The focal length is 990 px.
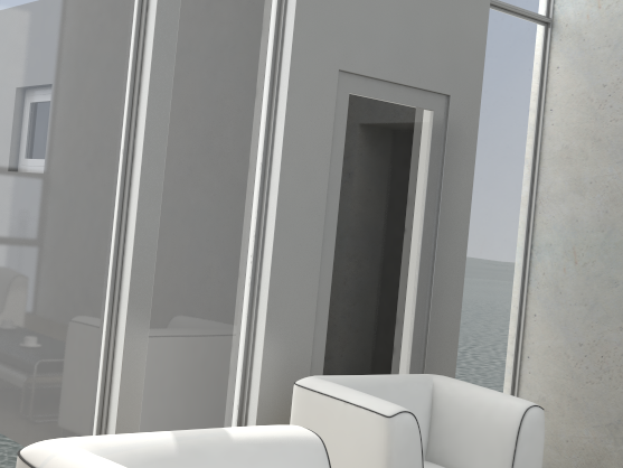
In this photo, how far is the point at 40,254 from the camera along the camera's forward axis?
13.4 ft

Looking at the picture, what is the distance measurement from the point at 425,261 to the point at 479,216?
0.58 metres

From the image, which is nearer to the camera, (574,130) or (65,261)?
(65,261)

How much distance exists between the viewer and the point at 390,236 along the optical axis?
5.18m

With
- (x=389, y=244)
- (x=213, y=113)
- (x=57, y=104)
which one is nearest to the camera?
(x=57, y=104)

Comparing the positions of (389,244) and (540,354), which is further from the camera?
(540,354)

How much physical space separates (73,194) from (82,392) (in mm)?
836

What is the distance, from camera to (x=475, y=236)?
5718mm

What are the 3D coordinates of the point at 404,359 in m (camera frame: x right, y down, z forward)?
(0.50, 0.67, 5.31)

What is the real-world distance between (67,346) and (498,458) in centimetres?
182

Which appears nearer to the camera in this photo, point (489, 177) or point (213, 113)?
point (213, 113)

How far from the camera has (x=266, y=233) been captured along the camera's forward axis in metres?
4.71

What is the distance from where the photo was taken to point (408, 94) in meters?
5.17

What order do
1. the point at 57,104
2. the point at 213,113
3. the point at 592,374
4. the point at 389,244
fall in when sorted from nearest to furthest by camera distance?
the point at 57,104 → the point at 213,113 → the point at 389,244 → the point at 592,374

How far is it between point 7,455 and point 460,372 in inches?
105

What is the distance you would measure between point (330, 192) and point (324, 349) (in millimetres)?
782

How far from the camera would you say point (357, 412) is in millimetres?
3707

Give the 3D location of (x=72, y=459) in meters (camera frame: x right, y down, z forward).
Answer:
(-0.58, 0.55, 2.47)

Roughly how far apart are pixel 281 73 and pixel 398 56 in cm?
72

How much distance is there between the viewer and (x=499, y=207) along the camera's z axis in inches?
230

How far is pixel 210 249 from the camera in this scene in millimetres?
4585

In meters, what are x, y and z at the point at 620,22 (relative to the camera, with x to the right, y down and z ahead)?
(1.77, -1.21, 5.60)

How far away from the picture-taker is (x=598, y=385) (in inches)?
219
